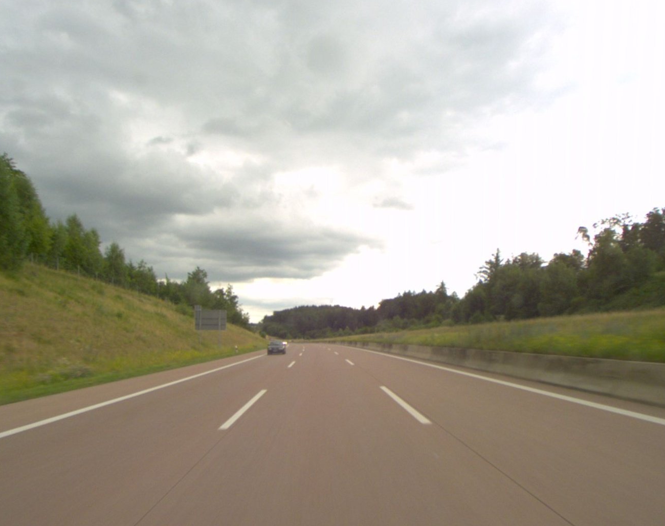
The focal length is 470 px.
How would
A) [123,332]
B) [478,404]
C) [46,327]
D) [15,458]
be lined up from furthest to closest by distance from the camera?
[123,332]
[46,327]
[478,404]
[15,458]

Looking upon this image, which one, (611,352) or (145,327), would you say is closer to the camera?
(611,352)

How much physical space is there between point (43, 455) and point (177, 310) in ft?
242

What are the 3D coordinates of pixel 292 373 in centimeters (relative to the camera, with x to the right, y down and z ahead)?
(-187, 513, 2063)

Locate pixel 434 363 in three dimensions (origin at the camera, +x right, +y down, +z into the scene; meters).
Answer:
(5.43, 5.56, 24.73)

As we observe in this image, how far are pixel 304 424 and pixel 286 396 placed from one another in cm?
425

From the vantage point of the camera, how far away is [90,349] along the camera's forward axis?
28380mm

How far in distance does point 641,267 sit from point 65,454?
8678cm

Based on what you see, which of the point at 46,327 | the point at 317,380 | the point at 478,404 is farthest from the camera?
the point at 46,327

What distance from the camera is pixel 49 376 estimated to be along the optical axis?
18.3 meters

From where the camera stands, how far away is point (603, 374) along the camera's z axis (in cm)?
1075

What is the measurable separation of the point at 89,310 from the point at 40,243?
8.33m

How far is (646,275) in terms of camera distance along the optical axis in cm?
7573

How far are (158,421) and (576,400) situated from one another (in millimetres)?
9349

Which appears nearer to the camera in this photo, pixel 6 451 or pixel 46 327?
pixel 6 451

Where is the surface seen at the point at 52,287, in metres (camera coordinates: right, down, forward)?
(-25.18, 2.42, 41.26)

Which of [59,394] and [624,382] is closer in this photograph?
[624,382]

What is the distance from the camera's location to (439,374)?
725 inches

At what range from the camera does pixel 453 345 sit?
23.4 metres

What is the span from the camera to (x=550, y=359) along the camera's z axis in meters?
13.4

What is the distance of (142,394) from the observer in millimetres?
14103

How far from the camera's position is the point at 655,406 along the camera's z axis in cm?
880

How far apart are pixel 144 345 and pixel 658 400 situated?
3655 centimetres
